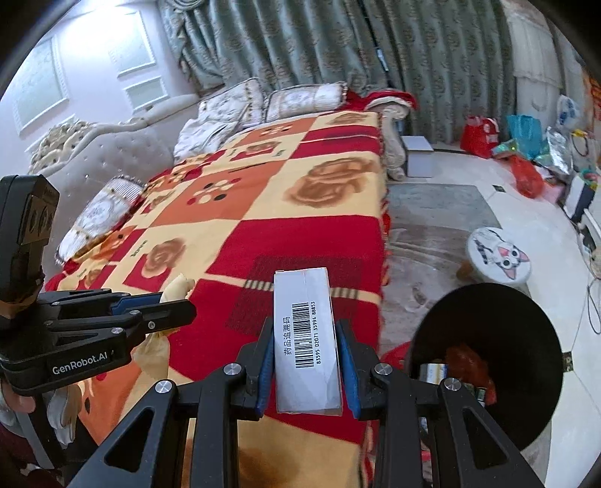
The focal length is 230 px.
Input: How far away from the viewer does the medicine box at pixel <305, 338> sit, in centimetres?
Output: Roughly 10.0 cm.
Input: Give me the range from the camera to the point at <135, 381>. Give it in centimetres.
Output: Roughly 20.9 cm.
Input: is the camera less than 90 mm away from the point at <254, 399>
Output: Yes.
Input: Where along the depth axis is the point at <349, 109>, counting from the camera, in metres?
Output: Looks like 1.219 m.
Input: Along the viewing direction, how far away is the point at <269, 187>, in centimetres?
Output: It's roughly 45.7 cm from the lens.
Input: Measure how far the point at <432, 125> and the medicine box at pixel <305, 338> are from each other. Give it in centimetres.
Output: About 218.4 cm.
